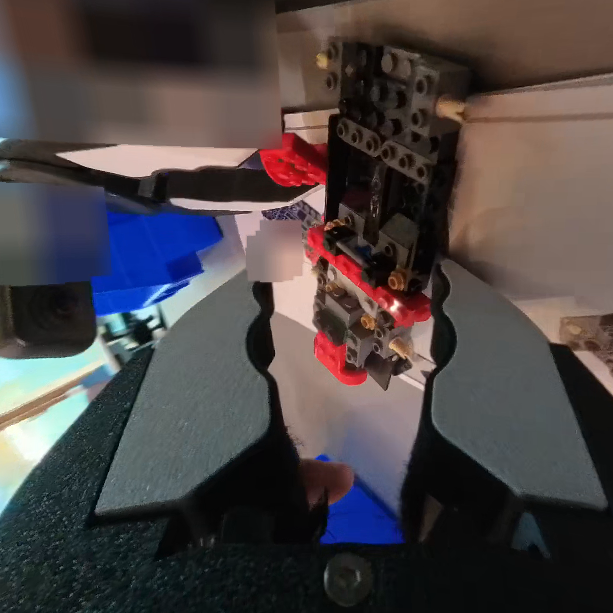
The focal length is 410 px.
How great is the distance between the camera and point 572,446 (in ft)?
0.215

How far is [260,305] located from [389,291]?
0.049 metres

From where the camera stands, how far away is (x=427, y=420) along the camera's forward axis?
2.88 inches

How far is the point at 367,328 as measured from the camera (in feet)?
0.517

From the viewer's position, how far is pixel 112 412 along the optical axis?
82mm

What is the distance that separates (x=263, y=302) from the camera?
11.2 centimetres

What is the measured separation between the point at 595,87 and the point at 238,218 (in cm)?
22.5

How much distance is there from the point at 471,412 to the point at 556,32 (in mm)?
86

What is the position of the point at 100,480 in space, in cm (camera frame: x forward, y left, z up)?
(7.0, 3.2, -2.7)

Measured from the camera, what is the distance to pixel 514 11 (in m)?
0.090

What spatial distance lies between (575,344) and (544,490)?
68 millimetres

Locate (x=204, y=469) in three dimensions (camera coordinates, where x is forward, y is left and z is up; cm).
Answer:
(7.0, 1.6, -2.6)

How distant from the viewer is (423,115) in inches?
4.12

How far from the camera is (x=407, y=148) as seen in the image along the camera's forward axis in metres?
0.116

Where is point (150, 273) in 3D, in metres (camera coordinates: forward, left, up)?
(0.305, 0.109, 0.024)

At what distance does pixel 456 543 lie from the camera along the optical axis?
5.5 cm
